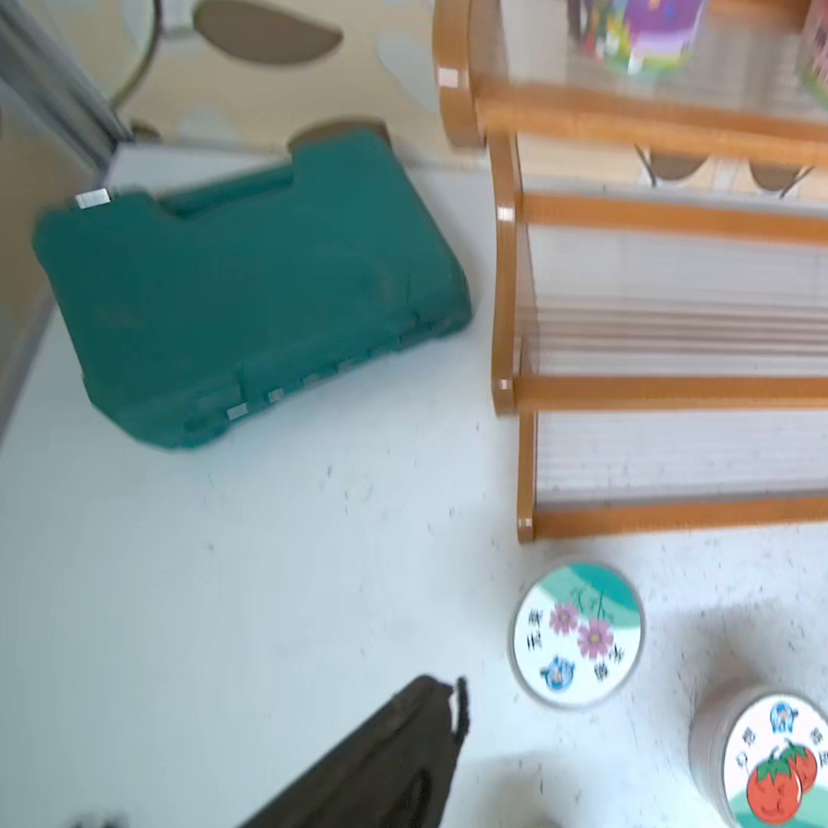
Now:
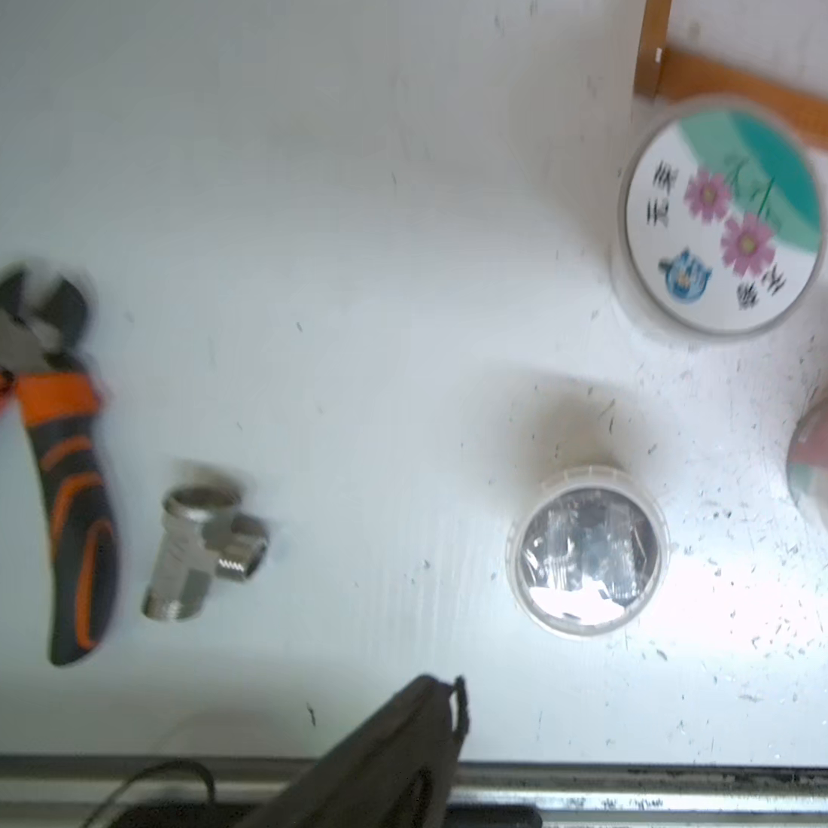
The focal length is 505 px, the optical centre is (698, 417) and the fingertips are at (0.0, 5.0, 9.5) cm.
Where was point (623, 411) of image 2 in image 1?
[549, 770]
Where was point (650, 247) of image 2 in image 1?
[533, 664]
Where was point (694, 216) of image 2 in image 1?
[557, 633]
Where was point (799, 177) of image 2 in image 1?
[619, 584]
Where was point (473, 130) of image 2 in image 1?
[416, 601]
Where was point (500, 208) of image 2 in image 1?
[438, 647]
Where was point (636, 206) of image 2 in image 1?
[519, 642]
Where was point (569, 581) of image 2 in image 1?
out of view
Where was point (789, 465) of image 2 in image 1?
[691, 766]
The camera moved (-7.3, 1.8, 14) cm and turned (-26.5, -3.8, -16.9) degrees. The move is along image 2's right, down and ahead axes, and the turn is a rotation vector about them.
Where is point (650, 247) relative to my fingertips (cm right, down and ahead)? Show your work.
Match in image 1: (533, 664)
Lens distortion: small, but non-square pixels can throw off triangulation
Depth ~ 18.4 cm
Right of the camera ~ -1.7 cm
Down from the camera ~ -5.8 cm
From the fingertips = (right, down, depth) - fingertips = (-1.7, -5.8, 18.4) - (0.0, 5.0, 9.5) = (-1.7, -10.8, 8.9) cm
Between the fingers? no
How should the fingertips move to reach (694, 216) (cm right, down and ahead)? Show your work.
Match in image 1: (557, 633)
Lens distortion: small, but non-square pixels can throw off triangulation
Depth ~ 18.6 cm
Right of the camera ~ -0.1 cm
Down from the camera ~ -6.9 cm
From the fingertips = (right, down, depth) - fingertips = (-0.1, -6.9, 18.6) - (0.0, 5.0, 9.5) = (-0.1, -11.9, 9.1) cm
Between the fingers? no
